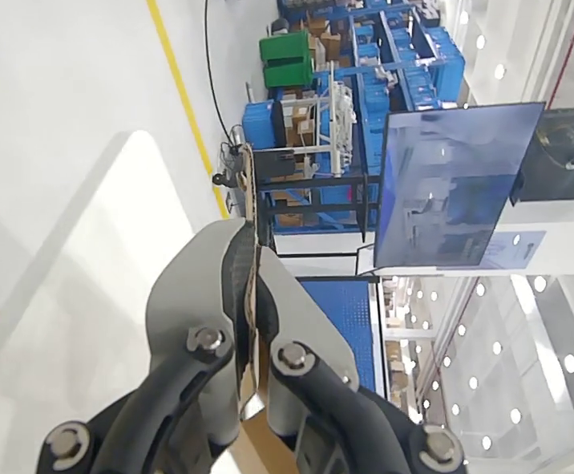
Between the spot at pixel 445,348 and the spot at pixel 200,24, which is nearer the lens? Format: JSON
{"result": "spot at pixel 200,24"}
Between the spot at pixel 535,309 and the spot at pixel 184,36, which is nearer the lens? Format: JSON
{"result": "spot at pixel 184,36"}
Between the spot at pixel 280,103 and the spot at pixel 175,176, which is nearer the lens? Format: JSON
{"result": "spot at pixel 175,176"}
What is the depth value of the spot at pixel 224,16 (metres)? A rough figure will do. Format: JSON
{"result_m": 2.8}
